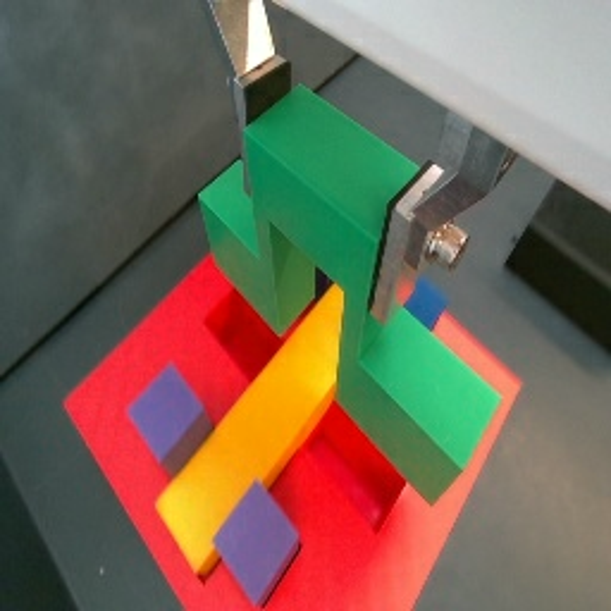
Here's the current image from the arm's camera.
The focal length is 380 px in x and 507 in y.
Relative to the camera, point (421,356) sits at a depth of six inches.
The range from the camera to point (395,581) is nine inches.
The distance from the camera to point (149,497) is nine inches.
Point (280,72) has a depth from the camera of six inches.
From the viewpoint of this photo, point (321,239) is five inches away.
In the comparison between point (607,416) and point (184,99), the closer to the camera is point (607,416).
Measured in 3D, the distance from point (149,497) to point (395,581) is six inches.
